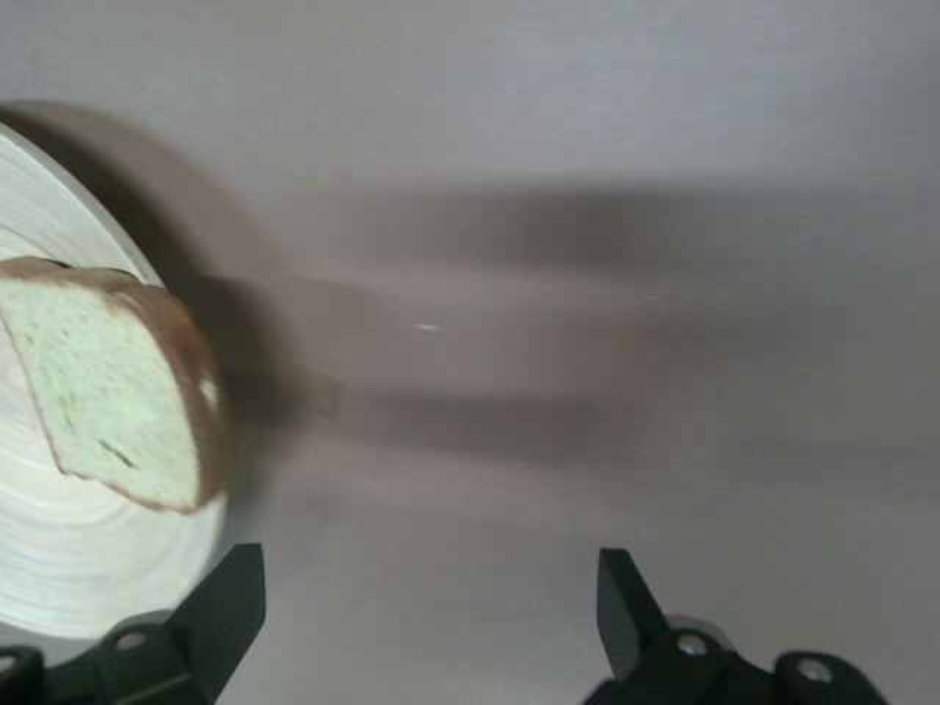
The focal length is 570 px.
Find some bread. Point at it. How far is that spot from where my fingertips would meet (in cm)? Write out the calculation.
Where the fingertips would meet: at (436, 561), depth ≈ 16.4 cm
Bread: at (115, 356), depth ≈ 23.2 cm
Forward = object depth - fingertip depth = 23.2 - 16.4 = 6.8 cm
Right of the fingertips ≈ -13.7 cm
Down from the fingertips ≈ -5.9 cm
Distance = √(forward² + right² + down²) = √(6.8² + (-13.7)² + (-5.9)²) = 16.4 cm
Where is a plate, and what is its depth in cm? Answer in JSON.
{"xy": [90, 558], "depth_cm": 33.3}
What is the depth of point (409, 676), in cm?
33.4
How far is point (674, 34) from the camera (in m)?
0.198
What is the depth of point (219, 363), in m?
0.292
